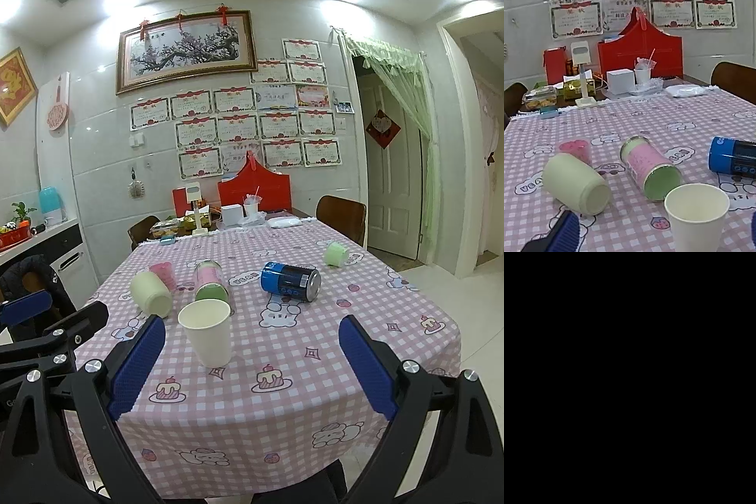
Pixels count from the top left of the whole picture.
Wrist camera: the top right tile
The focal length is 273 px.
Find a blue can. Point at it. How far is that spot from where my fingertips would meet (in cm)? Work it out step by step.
Where the fingertips would meet: at (664, 212), depth ≈ 13.1 cm
Blue can: at (740, 156), depth ≈ 46.7 cm
Forward = object depth − fingertip depth = 46.7 − 13.1 = 33.6 cm
Right of the fingertips ≈ 13.4 cm
Down from the fingertips ≈ -0.7 cm
Straight-line distance = √(forward² + right² + down²) = √(33.6² + 13.4² + (-0.7)²) = 36.2 cm
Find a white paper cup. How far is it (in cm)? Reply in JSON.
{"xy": [697, 224], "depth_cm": 27.0}
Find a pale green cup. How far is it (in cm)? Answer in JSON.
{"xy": [576, 183], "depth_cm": 38.5}
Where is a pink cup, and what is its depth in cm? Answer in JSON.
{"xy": [576, 150], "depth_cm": 48.2}
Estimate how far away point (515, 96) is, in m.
1.024
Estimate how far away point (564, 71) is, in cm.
121.8
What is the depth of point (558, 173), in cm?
40.4
